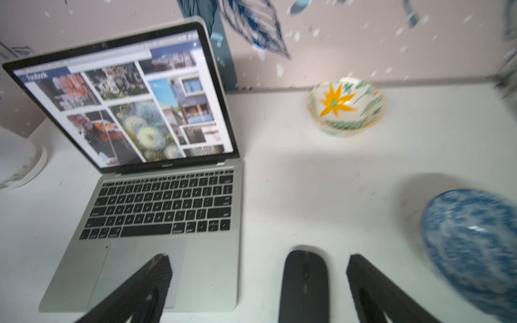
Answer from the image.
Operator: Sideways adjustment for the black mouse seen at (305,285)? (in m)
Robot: 0.056 m to the right.
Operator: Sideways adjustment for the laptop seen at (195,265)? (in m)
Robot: 0.095 m to the left.
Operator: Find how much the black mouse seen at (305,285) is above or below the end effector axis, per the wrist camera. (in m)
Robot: 0.141 m down.
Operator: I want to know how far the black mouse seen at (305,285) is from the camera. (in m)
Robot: Around 0.224 m.
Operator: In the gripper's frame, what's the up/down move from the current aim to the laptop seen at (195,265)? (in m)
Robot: 0.162 m down.
